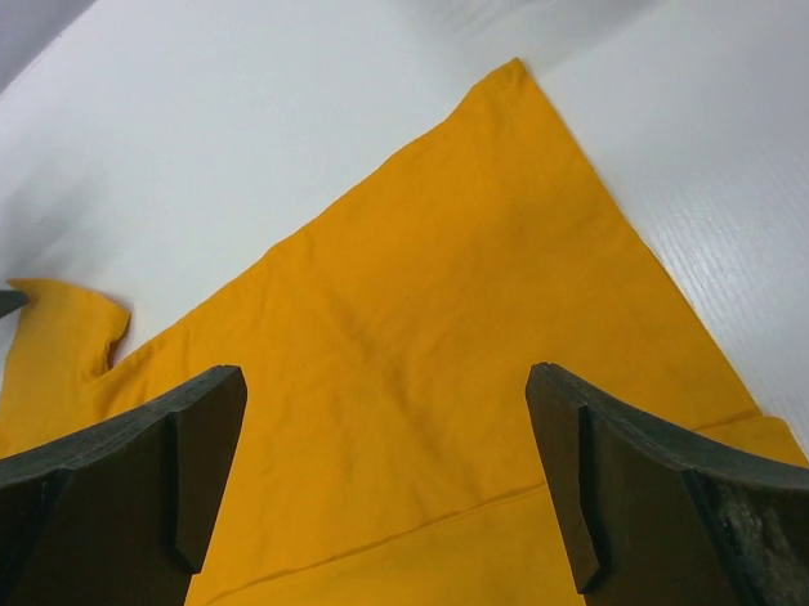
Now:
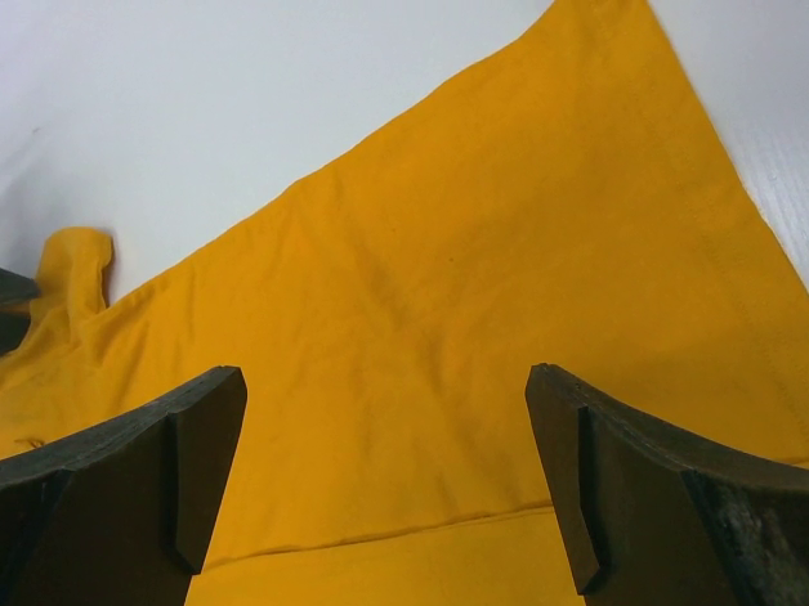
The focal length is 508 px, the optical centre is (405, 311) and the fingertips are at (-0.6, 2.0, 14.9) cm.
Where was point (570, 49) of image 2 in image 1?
[485, 125]
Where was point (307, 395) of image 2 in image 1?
[293, 428]
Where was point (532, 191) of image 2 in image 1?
[468, 236]
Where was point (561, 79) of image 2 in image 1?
[480, 148]
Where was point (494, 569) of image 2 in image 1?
[464, 563]
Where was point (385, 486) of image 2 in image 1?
[366, 501]
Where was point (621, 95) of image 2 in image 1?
[527, 157]
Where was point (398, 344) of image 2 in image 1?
[368, 373]
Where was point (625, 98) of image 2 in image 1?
[530, 159]
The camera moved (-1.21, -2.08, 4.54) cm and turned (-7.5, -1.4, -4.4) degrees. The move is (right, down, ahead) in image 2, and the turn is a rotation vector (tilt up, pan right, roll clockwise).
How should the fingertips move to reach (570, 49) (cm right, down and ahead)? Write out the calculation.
In image 1: (485, 125)
Lens distortion: small
With the camera's turn undone = (485, 125) rotated by (7.5, 1.4, 4.4) degrees = (521, 52)
Shift in x = 521 − 570 = -49 px
Pixels from centre = 521 − 405 = 116 px
Depth = (focal length × move right − pixels from centre × move ahead) ÷ shift = (508 × (-1.21) − 116 × 4.54) ÷ (-49) = (-614.68 − 526.64) ÷ (-49) = -1141.32 ÷ (-49) = 23.3 cm
Right of the camera ≈ 7.7 cm
Down from the camera ≈ -12.2 cm
Offset = (right, down, depth) − fingertips = (7.7, -12.2, 23.3) − (-0.6, 2.0, 14.9) = (8.3, -14.2, 8.4) cm
Between the fingers? no
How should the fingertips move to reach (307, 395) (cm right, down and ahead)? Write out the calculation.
In image 1: (293, 428)
Lens distortion: small
With the camera's turn undone = (293, 428) rotated by (7.5, 1.4, 4.4) degrees = (302, 351)
Shift in y = 351 − 395 = -44 px
Pixels from centre = 351 − 311 = 40 px
Depth = (focal length × move down − pixels from centre × move ahead) ÷ shift = (508 × (-2.08) − 40 × 4.54) ÷ (-44) = (-1056.64 − 181.6) ÷ (-44) = -1238.24 ÷ (-44) = 28.1 cm
Right of the camera = (x − centre x) × depth ÷ focal length = (307 − 405) × 28.1 ÷ 508 = -5.4 cm
Down from the camera = (y − centre y) × depth ÷ focal length = (395 − 311) × 28.1 ÷ 508 = 4.6 cm
Offset = (right, down, depth) − fingertips = (-5.4, 4.6, 28.1) − (-0.6, 2.0, 14.9) = (-4.8, 2.6, 13.2) cm
Between the fingers? no
